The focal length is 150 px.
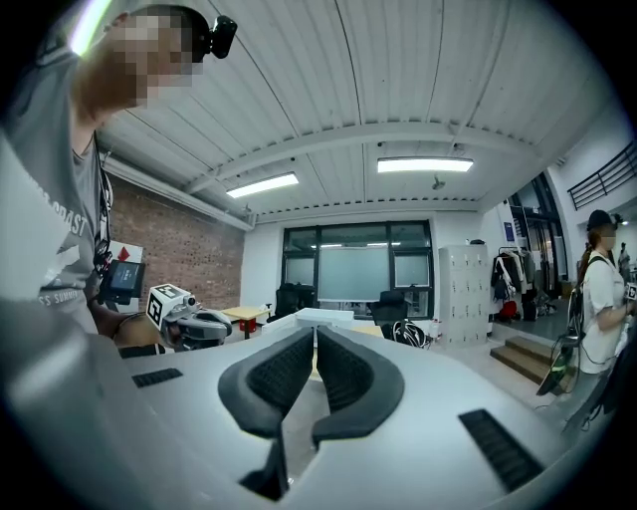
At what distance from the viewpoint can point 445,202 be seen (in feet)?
8.533

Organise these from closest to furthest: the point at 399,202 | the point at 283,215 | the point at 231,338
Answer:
the point at 231,338 → the point at 399,202 → the point at 283,215

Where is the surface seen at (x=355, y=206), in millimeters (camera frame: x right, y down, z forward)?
(834, -1019, 3180)

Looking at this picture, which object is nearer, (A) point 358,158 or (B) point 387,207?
(A) point 358,158

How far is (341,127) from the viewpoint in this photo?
4.529 ft

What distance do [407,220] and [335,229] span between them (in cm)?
175.5

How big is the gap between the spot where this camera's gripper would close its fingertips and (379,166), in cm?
189.0

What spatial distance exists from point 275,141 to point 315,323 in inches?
81.02

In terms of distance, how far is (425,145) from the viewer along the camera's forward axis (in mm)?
1447

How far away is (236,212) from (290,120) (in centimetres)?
303.4

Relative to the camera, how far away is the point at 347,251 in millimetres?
3530

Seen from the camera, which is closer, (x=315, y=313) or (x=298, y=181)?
(x=315, y=313)

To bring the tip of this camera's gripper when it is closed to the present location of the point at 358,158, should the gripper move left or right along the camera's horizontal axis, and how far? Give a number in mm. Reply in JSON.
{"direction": "right", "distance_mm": 581}

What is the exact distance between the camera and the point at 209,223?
2955 millimetres

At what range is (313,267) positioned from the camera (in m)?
3.717

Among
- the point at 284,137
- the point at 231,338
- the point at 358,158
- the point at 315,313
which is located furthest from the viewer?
the point at 231,338

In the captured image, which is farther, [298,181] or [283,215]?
[283,215]

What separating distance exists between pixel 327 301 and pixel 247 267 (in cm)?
230.7

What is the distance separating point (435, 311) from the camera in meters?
2.555

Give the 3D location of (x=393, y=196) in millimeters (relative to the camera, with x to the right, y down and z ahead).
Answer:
(1543, -1148, 2782)

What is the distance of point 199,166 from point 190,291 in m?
2.321

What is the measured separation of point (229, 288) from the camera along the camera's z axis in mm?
3472

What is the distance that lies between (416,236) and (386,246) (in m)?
0.765

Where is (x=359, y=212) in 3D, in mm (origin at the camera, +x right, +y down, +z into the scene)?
(908, -875, 3140)

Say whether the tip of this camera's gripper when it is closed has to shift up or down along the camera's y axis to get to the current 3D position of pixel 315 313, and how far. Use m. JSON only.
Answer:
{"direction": "down", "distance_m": 0.442}

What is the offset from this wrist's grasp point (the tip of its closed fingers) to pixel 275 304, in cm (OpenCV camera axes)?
(-102.0, 118.3, 336.9)

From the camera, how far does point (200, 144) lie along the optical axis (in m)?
1.447
